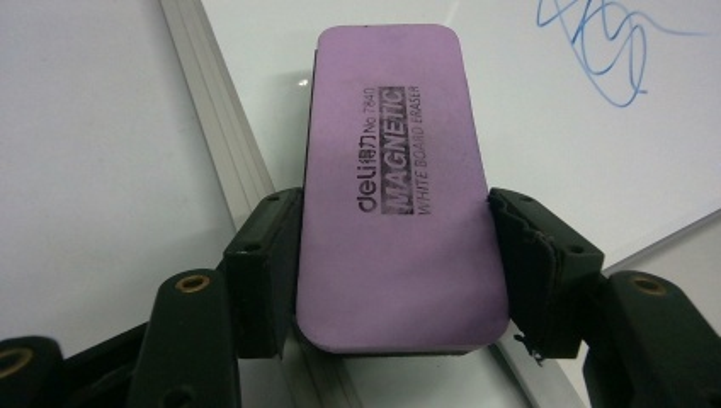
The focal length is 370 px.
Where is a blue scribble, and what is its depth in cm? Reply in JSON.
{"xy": [624, 34], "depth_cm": 22.3}
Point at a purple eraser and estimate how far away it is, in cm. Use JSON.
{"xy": [402, 284], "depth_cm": 8.4}
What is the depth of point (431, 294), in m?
0.084
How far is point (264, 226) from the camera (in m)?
0.078
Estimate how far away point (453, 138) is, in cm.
10.1
